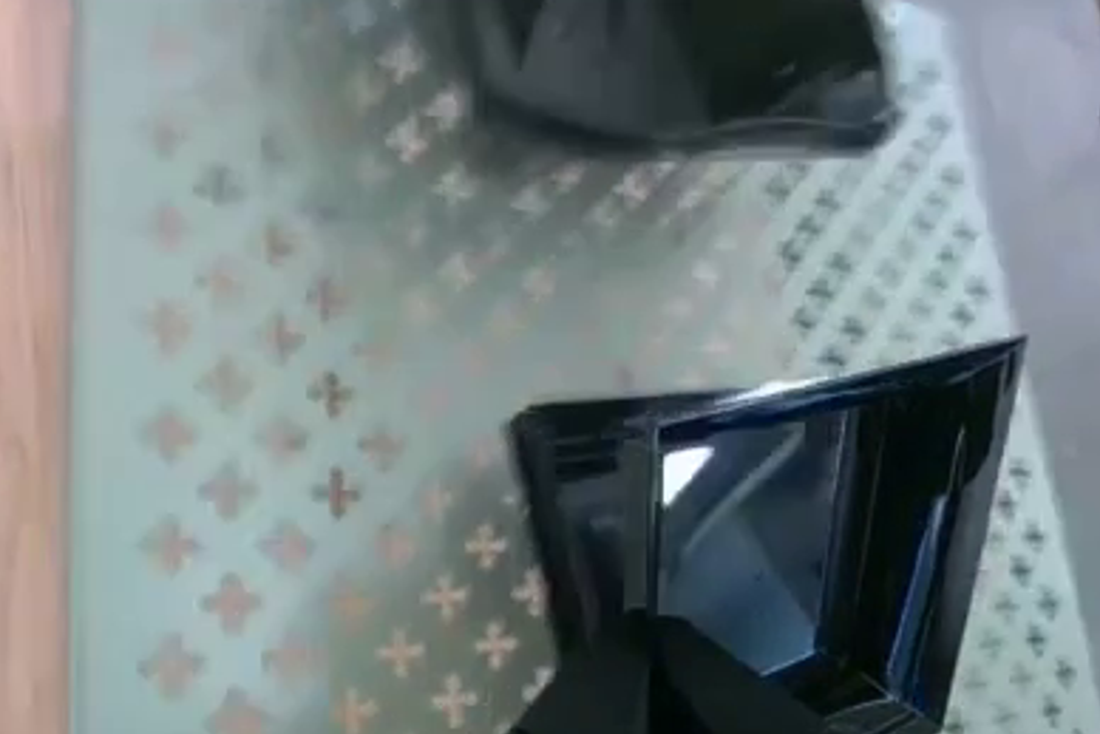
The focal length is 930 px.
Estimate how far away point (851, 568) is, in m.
0.135
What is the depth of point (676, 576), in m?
0.125
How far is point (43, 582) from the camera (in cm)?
23.8
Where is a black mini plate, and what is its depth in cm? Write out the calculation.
Position in the image: (766, 514)
Edge pixels: (551, 602), (981, 544)
Size in pixels = √((981 - 551)² + (602 - 544)²) = 434 px
Physical size ≈ 6.3 cm
Depth = focal length · physical size / size in pixels = 930 · 6.3 / 434 = 13.5 cm
